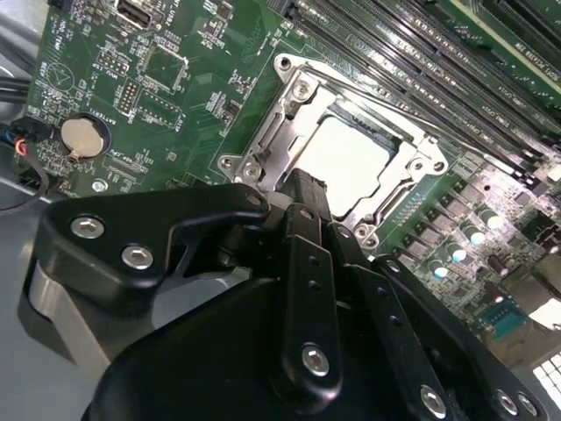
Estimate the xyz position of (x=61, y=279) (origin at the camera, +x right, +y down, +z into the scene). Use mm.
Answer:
(-43, 14, 67)

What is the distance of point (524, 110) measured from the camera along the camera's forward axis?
0.541ft

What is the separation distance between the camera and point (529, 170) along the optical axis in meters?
0.17

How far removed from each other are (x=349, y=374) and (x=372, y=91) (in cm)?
13.0

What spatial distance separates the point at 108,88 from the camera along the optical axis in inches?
6.38

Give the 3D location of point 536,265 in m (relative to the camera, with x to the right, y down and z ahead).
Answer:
(0.158, 0.035, 0.211)

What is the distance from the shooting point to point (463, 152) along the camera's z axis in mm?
178

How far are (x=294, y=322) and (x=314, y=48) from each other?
0.13 meters

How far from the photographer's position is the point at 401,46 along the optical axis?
15.1 cm

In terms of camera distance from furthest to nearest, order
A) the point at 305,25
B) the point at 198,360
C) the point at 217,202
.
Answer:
the point at 305,25 → the point at 217,202 → the point at 198,360

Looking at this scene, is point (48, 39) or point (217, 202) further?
point (48, 39)

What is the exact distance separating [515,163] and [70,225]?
19.5 centimetres

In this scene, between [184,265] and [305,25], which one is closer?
[184,265]

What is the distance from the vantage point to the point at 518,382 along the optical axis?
86mm

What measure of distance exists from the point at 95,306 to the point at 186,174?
122 mm

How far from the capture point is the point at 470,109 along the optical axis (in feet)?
0.54

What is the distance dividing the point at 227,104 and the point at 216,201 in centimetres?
8.0

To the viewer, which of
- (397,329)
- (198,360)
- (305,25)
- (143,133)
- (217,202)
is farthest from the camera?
(143,133)

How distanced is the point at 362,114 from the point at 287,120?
0.119 feet

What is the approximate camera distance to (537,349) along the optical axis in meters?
0.21

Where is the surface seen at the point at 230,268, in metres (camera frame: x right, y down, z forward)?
(-0.016, 0.019, 0.110)

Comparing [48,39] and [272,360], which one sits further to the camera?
[48,39]

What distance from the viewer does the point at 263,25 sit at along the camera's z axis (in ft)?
0.49
